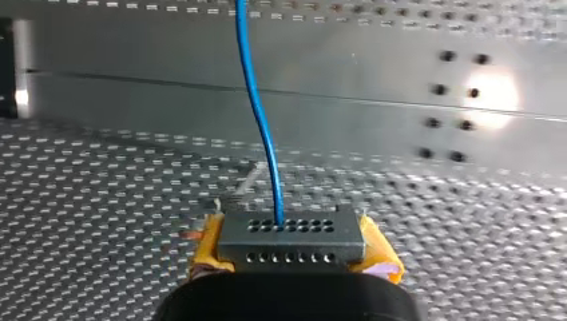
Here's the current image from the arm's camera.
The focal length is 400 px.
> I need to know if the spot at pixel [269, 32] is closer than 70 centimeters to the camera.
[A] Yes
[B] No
[A]
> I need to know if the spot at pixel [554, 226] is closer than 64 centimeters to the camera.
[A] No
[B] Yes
[B]
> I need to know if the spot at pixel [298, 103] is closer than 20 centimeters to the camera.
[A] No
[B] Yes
[A]
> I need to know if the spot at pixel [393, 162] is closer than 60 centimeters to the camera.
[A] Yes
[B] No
[A]
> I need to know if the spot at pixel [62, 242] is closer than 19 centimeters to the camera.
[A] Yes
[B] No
[B]
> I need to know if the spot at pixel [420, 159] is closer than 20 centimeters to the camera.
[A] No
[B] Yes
[A]
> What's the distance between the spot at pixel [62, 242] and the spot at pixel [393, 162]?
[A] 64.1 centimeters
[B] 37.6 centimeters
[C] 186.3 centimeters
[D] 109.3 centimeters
[B]
